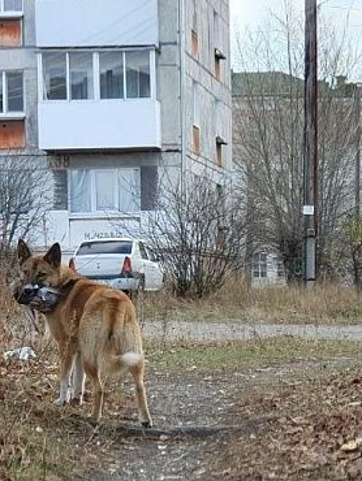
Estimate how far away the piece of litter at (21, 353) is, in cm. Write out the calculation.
Opposite edges: (4, 358), (34, 351)
True size ≈ 28.2 cm
Apparent size = √((34 − 4)² + (358 − 351)²) = 31 px
Focal length ≈ 880 px
Distance = focal length × true size / apparent size = 880 × 28.2 / 31 = 800.5 cm
